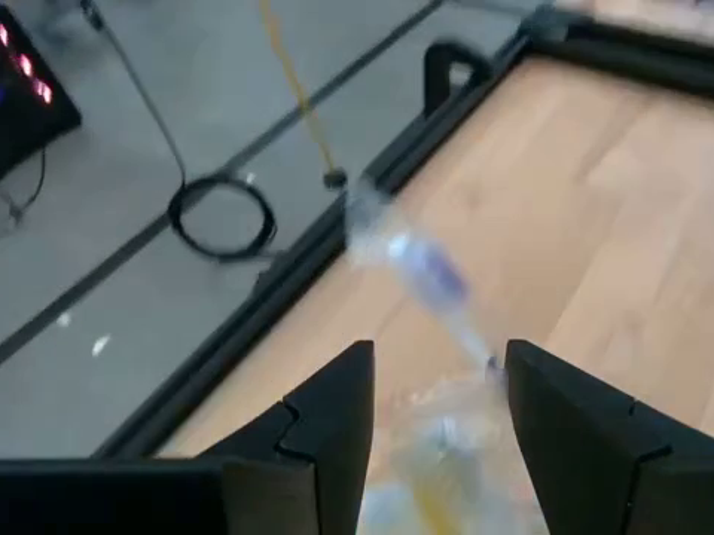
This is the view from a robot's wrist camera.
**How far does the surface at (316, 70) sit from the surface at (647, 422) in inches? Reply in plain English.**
Between the surface at (647, 422) and the surface at (316, 70), the distance is 89.5 inches.

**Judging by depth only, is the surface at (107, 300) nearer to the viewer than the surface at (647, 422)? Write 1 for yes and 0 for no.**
0

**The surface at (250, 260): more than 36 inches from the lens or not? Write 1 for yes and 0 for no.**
1

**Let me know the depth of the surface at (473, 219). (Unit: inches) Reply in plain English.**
The range from the camera to the surface at (473, 219) is 14.3 inches.

